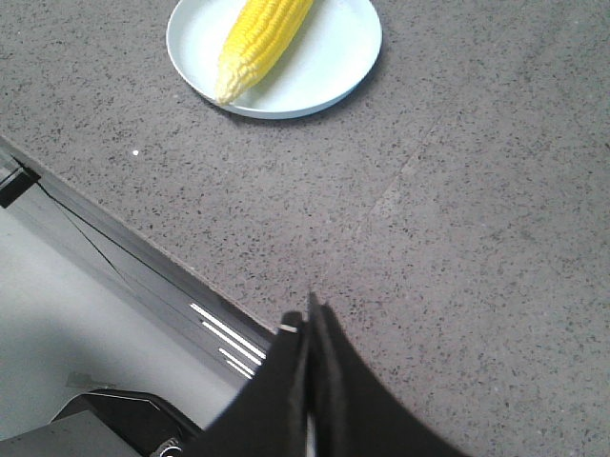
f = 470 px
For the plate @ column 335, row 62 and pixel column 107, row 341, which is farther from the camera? pixel column 107, row 341
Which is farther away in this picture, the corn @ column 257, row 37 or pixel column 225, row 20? pixel column 225, row 20
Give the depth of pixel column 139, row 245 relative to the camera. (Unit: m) approx. 0.368 meters
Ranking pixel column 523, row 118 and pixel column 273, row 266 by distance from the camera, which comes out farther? pixel column 523, row 118
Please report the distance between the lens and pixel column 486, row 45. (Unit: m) approx. 0.434 meters
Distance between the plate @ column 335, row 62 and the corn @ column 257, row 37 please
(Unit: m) approx. 0.081 meters
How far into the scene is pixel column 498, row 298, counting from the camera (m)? approx. 0.317 meters
